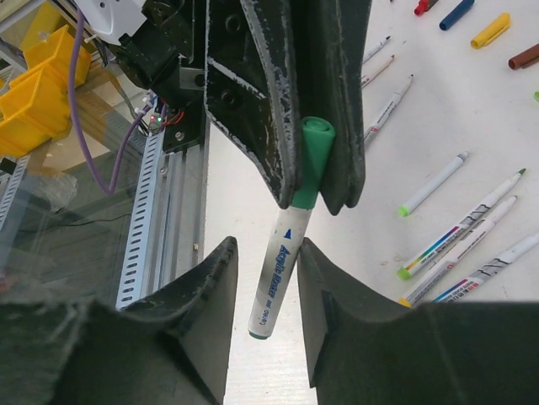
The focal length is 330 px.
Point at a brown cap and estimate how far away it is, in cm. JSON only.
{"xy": [525, 59], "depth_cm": 30.4}
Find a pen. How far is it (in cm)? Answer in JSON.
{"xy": [474, 236], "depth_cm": 25.5}
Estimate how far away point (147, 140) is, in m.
0.529
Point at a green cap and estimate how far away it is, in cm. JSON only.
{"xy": [318, 132], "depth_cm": 9.8}
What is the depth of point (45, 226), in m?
0.554
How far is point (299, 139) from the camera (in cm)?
9.5
